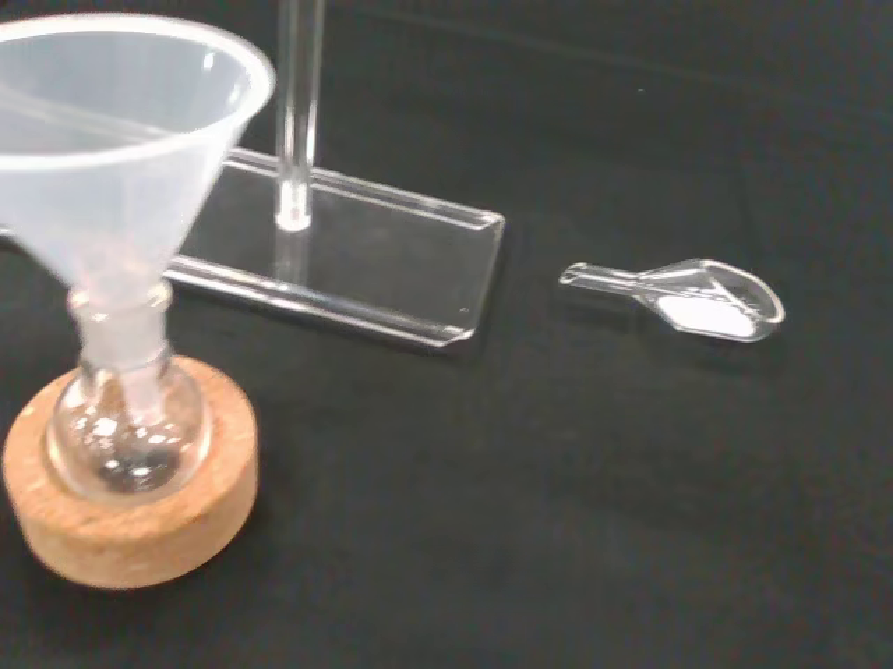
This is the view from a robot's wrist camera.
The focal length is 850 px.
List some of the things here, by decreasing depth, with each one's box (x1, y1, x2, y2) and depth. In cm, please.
1. glass weighing scoop: [560, 259, 786, 343], 41.9 cm
2. white powder: [656, 295, 755, 337], 41.9 cm
3. clear acrylic stand: [166, 0, 505, 348], 41.7 cm

